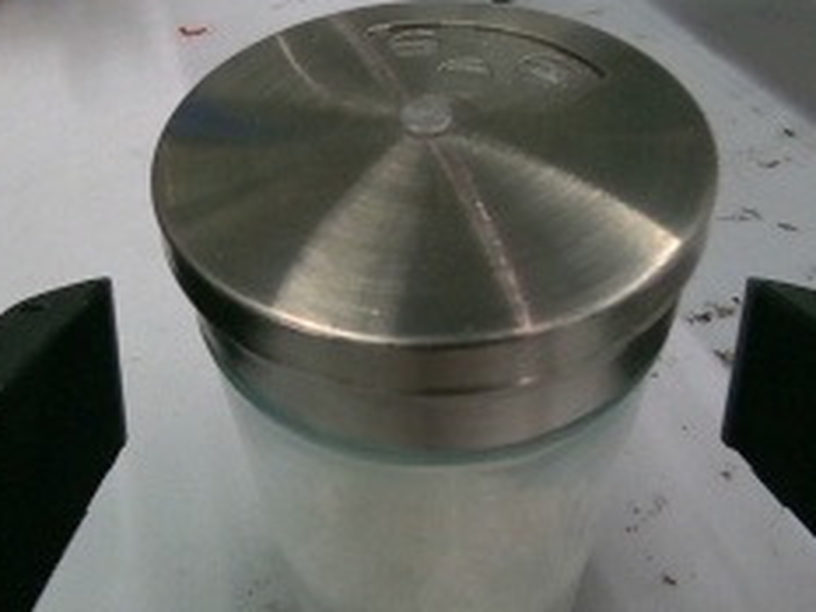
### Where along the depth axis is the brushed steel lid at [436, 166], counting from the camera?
6.3 centimeters

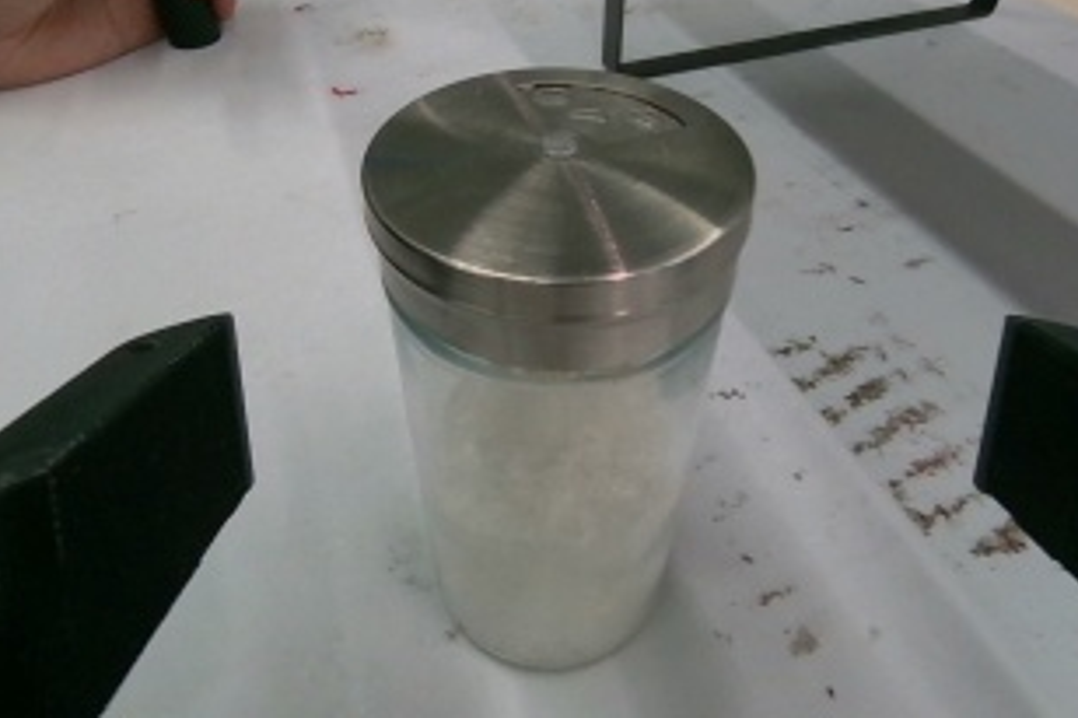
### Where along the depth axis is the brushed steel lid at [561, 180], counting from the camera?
9.1 centimeters

